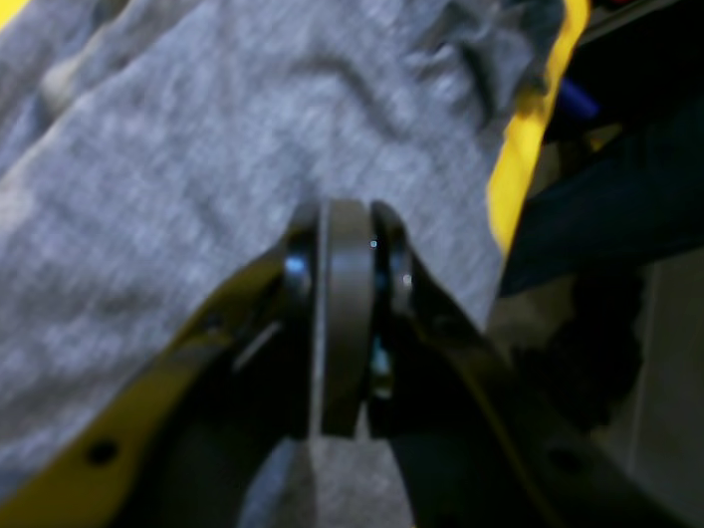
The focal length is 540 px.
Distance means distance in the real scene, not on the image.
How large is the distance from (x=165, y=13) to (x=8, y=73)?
0.052 meters

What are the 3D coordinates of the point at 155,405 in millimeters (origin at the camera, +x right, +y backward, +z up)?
(-25, -69, -18)

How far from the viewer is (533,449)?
0.063 metres

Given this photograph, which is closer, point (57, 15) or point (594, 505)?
point (594, 505)

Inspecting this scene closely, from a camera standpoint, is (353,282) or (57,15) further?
(57,15)

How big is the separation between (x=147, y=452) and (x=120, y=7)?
0.512 feet

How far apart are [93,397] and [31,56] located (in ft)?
0.314

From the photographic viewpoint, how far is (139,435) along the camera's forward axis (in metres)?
0.064

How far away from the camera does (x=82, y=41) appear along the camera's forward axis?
0.160 metres

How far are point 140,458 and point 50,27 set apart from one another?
14.5 centimetres

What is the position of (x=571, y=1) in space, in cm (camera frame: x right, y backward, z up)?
(16.1, -40.5, 19.3)

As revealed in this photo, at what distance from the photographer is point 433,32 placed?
0.833ft

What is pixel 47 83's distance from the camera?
5.88 inches

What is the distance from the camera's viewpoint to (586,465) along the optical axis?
0.203 feet

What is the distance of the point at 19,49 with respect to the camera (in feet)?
0.486

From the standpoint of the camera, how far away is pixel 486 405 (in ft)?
0.225

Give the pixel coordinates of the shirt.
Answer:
[97, 214]
